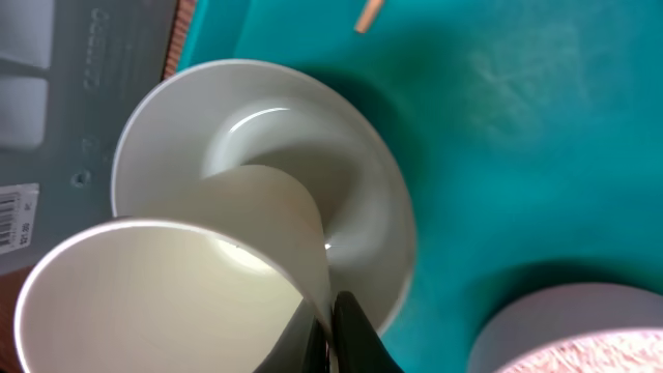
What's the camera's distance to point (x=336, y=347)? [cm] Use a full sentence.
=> From where the picture was taken, point (x=336, y=347) is about 7.3 cm away.
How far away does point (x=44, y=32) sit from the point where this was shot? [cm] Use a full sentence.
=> Point (x=44, y=32) is at a depth of 11.8 cm.
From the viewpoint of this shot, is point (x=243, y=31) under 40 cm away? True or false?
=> True
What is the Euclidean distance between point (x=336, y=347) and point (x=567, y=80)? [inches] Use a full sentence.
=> The Euclidean distance from point (x=336, y=347) to point (x=567, y=80) measures 5.0 in.
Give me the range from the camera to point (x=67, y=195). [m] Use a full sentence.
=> Relative to the camera, point (x=67, y=195) sits at a depth of 0.154 m.
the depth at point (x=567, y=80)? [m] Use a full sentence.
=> Seen from the camera, point (x=567, y=80) lies at a depth of 0.124 m.
